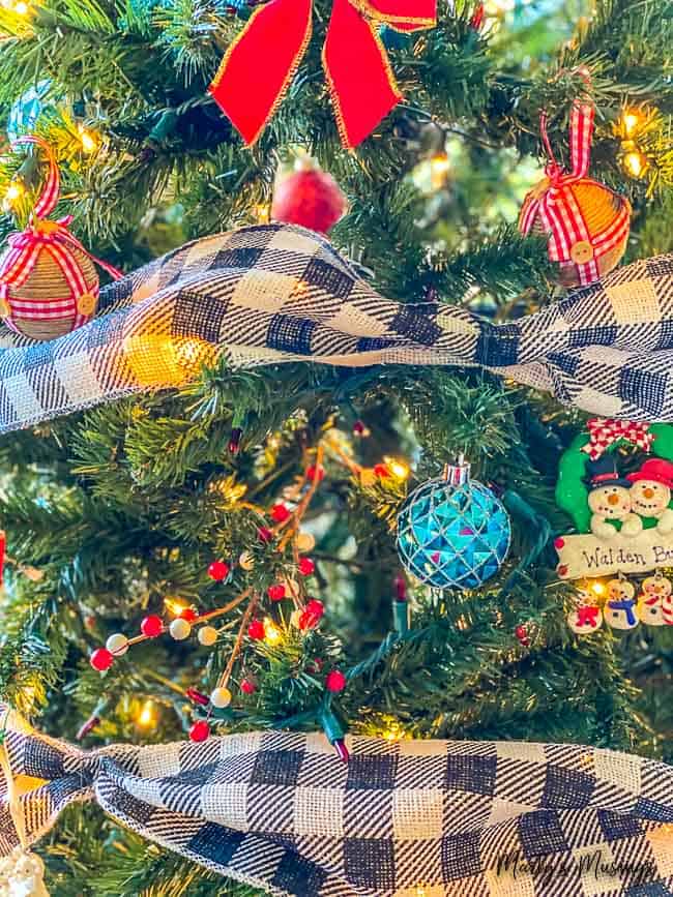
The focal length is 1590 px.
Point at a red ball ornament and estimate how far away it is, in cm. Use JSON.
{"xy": [309, 198], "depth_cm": 108.8}
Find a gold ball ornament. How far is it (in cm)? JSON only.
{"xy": [594, 223], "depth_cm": 87.4}
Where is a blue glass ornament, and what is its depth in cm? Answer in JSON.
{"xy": [454, 531], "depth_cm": 84.4}
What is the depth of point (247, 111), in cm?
84.5
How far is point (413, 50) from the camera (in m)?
0.889
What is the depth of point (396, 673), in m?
0.858
